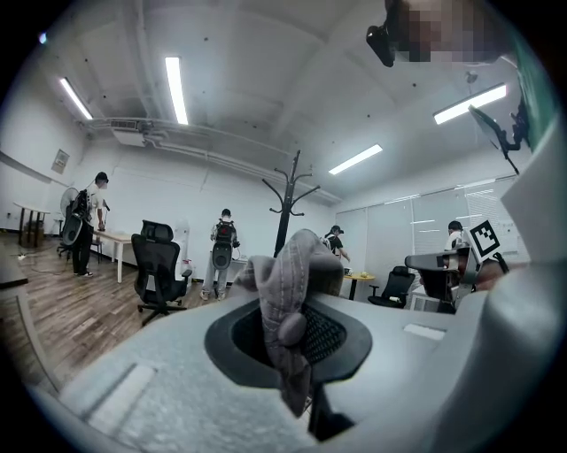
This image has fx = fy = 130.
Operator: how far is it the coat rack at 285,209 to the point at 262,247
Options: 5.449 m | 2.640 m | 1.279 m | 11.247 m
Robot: 2.640 m
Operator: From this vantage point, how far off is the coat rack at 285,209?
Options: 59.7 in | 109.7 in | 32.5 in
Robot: 32.5 in
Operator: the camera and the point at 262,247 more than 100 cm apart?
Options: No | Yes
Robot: Yes
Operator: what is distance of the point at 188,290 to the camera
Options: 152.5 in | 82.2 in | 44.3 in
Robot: 82.2 in
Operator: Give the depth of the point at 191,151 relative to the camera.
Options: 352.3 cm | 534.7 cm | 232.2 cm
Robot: 232.2 cm
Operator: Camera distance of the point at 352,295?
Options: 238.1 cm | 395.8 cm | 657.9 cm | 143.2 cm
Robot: 238.1 cm
